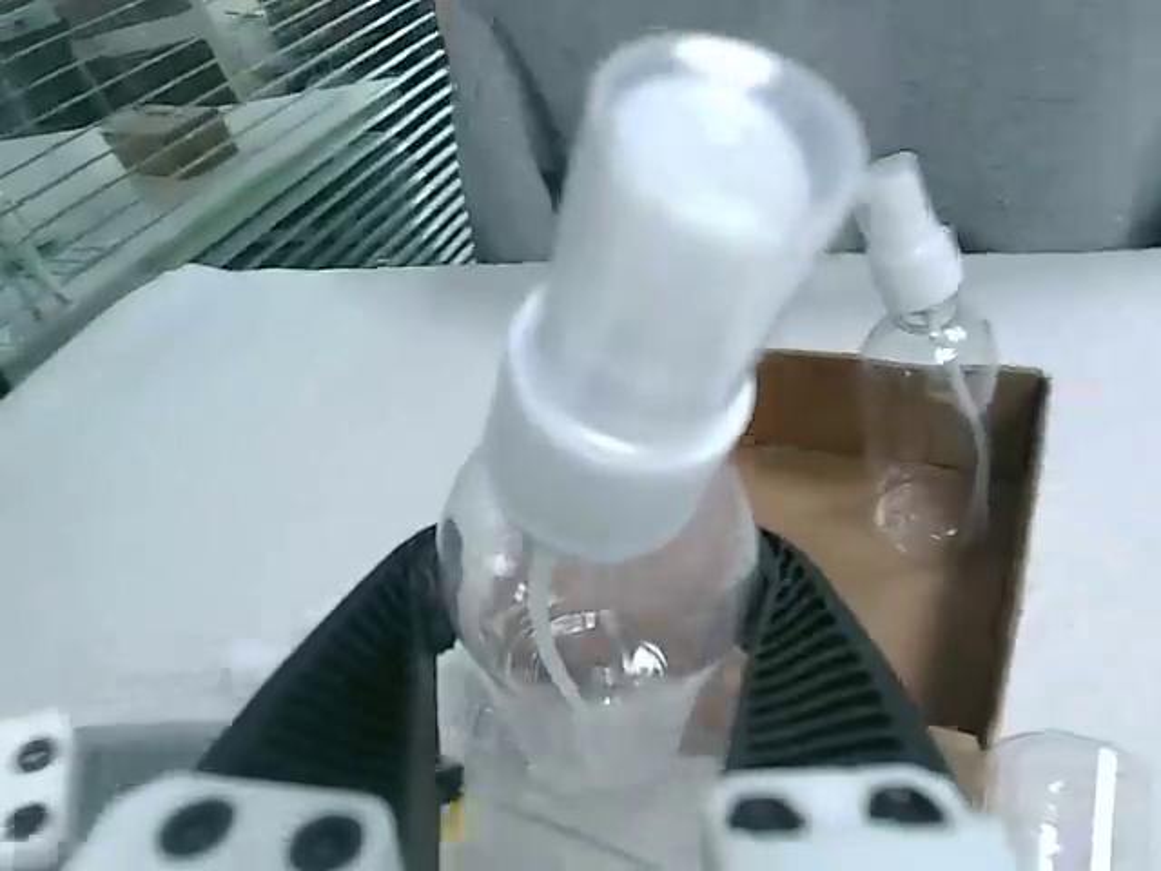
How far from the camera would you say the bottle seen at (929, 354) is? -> 25.8 centimeters.
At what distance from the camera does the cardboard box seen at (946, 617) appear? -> 29.4 centimeters.
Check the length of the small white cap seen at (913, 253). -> 4.6 centimeters.
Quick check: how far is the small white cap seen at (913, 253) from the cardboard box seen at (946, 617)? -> 13.3 centimeters.
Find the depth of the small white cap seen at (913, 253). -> 24.5 centimeters.
